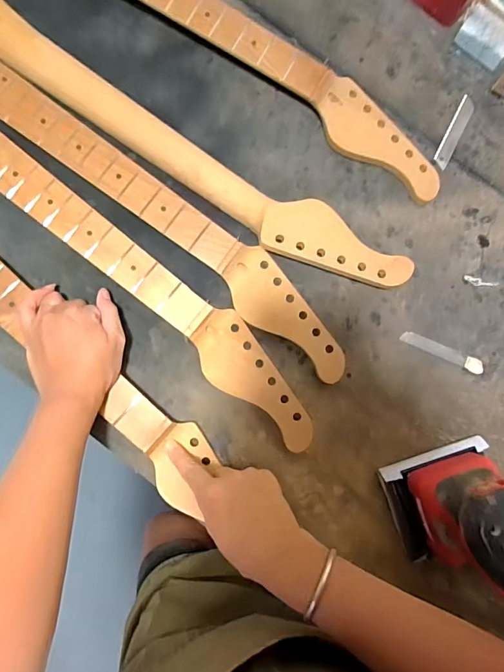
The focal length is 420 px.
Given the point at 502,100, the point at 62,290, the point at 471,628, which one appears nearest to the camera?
the point at 471,628

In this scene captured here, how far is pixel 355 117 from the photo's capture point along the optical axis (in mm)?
493

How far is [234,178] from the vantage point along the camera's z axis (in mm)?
480

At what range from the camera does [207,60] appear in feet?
1.64

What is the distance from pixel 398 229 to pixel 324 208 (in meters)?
0.10

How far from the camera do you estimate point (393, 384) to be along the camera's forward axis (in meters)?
0.49

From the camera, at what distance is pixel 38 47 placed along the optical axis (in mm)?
464

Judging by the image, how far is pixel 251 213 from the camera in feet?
1.56

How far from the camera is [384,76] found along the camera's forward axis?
51.6cm

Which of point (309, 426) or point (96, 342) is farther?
point (309, 426)

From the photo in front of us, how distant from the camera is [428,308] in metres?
0.50

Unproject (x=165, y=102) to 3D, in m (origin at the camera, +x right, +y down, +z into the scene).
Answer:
(-0.101, -0.273, 0.490)

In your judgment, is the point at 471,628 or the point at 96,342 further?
the point at 96,342

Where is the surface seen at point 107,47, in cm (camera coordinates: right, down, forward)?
(-17.1, -34.3, 49.7)

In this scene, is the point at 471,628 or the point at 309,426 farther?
the point at 309,426

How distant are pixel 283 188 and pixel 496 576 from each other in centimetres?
44.0

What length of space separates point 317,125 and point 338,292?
0.20 metres

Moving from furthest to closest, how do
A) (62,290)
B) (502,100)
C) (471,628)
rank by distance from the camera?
(502,100) → (62,290) → (471,628)

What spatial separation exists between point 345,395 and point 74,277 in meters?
0.34

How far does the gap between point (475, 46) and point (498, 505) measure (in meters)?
0.52

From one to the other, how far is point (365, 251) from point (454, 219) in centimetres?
12.9

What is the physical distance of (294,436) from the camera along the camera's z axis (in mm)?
468

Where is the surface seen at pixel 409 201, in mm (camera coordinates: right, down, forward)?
(189, -161, 502)
